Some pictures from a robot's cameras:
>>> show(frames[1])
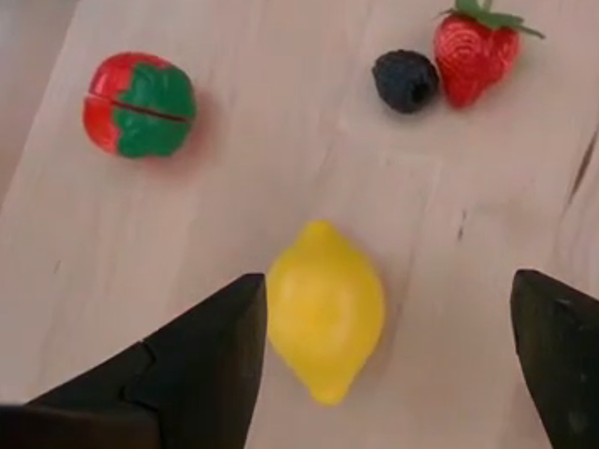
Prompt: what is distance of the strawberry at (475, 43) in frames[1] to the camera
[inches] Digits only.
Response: 7.7

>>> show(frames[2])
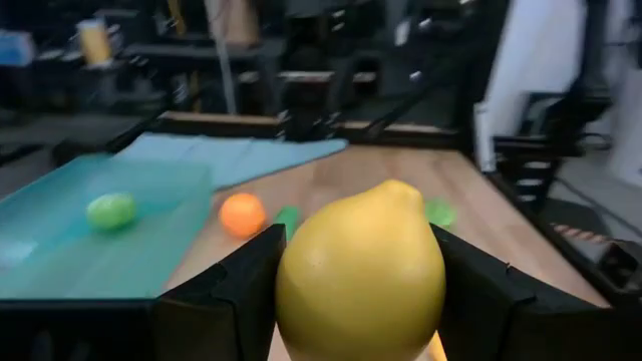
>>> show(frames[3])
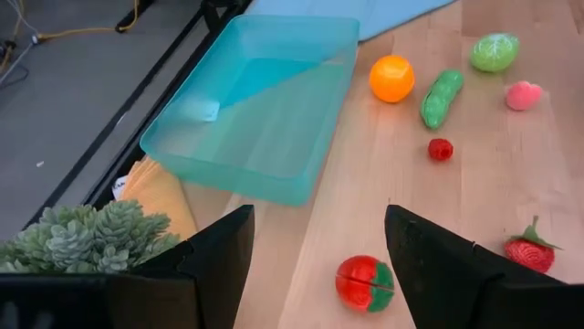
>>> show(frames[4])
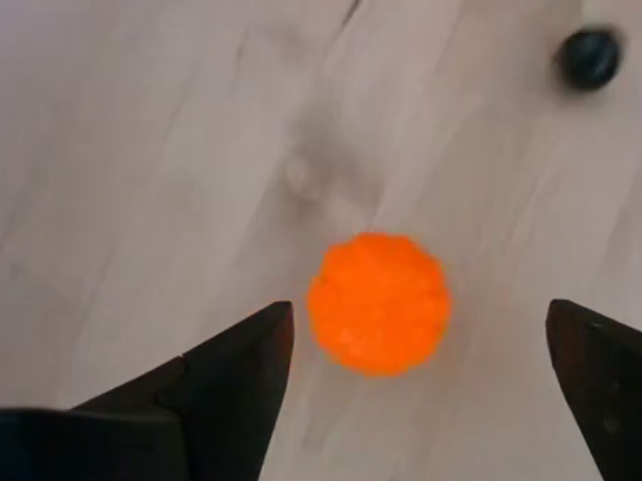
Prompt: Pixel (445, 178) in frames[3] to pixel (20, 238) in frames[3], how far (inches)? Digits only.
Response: 13.6

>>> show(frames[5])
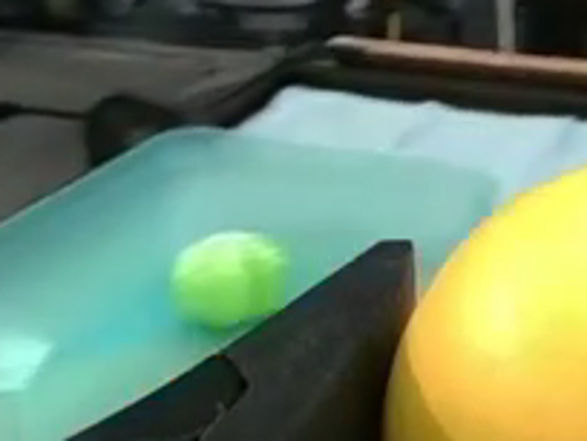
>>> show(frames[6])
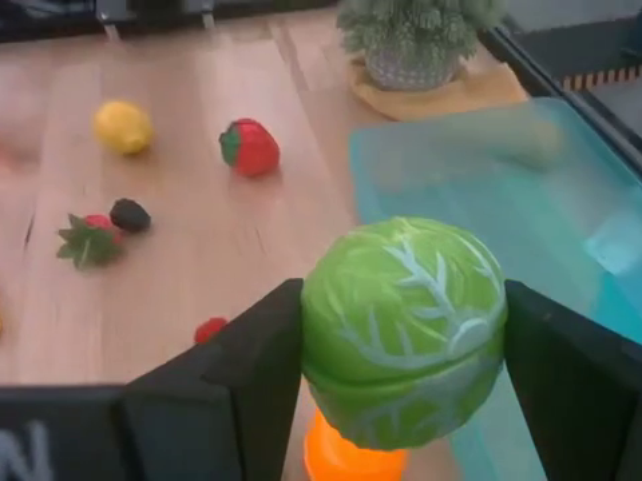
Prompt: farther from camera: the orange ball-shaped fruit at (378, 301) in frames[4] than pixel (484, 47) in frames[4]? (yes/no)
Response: no

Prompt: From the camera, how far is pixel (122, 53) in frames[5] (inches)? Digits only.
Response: 153.7

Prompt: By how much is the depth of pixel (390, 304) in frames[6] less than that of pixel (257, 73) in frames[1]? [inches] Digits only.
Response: 6.1

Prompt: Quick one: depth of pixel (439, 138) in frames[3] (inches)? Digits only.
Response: 12.5

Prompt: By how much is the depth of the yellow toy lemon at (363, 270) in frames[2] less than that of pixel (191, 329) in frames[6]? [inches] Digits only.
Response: 8.8

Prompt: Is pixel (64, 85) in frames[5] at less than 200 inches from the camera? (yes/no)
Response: yes

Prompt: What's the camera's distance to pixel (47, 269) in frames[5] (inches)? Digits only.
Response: 18.3

